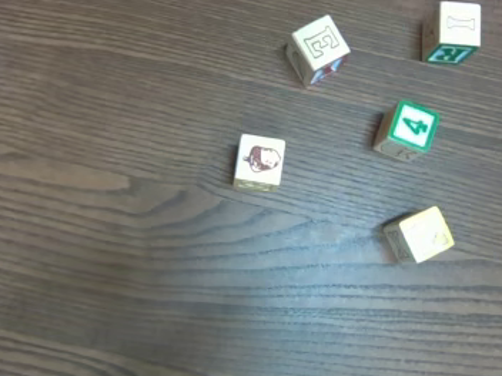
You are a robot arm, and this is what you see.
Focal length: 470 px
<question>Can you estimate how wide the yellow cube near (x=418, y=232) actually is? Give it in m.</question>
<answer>My estimate is 0.04 m.</answer>
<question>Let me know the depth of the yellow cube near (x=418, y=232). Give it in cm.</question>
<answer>Depth: 31 cm.</answer>
